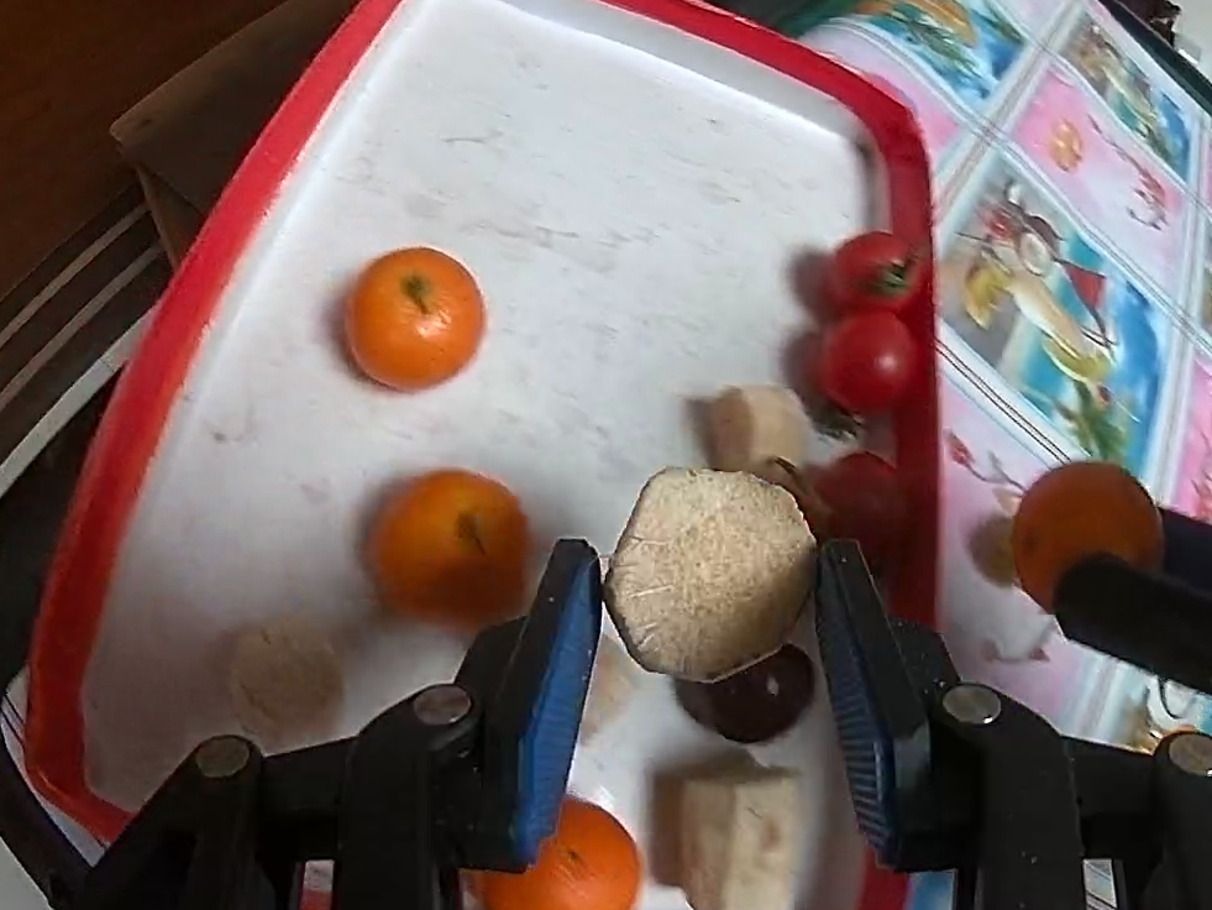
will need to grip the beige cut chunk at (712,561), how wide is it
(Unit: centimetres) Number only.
3.0

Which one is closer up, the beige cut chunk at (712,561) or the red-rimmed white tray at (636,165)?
beige cut chunk

